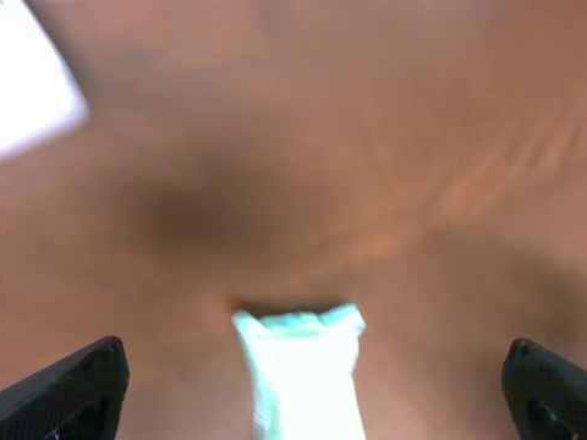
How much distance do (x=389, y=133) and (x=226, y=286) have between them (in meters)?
0.192

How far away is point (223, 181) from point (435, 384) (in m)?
0.213

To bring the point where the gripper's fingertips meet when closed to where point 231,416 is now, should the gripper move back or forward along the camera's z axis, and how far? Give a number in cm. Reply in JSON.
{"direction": "forward", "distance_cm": 15.3}

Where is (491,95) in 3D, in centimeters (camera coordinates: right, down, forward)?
(19.7, -12.4, 38.6)

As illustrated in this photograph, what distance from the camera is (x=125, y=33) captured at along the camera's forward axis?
34.2cm

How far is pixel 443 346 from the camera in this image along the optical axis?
0.930 feet

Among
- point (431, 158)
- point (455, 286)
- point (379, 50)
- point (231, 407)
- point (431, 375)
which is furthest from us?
point (379, 50)

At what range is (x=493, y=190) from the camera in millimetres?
342

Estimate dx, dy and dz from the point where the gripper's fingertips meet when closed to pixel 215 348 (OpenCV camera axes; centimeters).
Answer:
(-5.4, 5.0, 16.6)

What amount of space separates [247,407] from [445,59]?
365 mm

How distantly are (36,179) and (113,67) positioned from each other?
0.110 metres

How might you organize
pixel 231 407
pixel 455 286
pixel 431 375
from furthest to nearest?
pixel 455 286
pixel 431 375
pixel 231 407

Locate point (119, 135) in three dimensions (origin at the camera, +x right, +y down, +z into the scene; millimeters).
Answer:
(-132, -64, 306)

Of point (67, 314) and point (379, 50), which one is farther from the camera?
point (379, 50)

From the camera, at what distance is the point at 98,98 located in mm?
315

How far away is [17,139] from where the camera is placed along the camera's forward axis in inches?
11.50

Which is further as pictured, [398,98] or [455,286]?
[398,98]

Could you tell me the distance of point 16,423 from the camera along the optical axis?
2.60 inches

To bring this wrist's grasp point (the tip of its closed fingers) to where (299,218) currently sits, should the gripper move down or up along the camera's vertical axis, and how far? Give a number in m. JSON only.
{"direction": "up", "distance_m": 0.035}

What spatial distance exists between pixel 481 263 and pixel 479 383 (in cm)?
9.2

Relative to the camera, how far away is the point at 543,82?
40.7 centimetres

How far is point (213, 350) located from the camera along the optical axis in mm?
260

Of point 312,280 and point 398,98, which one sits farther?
point 398,98

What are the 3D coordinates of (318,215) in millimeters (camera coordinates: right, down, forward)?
(20, -3, 307)

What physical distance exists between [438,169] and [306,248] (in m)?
0.142

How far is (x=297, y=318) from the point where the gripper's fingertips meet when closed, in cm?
16.6

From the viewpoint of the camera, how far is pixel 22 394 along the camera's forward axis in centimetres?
6.9
